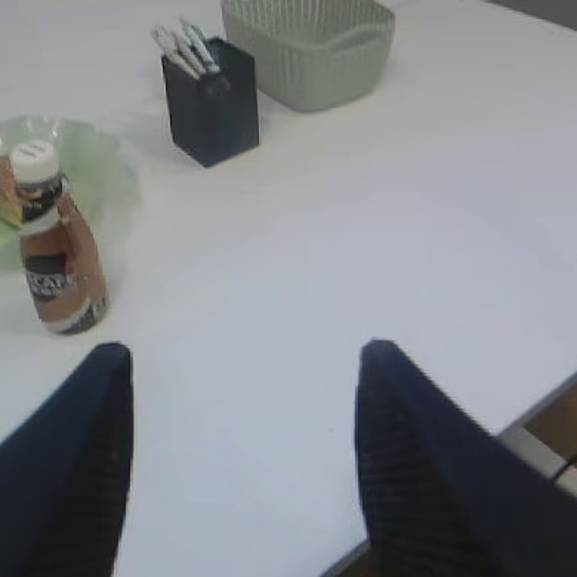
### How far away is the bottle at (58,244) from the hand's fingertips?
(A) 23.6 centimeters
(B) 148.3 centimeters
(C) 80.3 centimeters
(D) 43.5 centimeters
(D)

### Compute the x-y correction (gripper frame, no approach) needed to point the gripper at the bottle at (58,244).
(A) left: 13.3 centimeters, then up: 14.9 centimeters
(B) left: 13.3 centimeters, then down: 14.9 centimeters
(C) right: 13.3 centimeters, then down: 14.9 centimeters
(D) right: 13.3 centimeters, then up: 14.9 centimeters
(B)

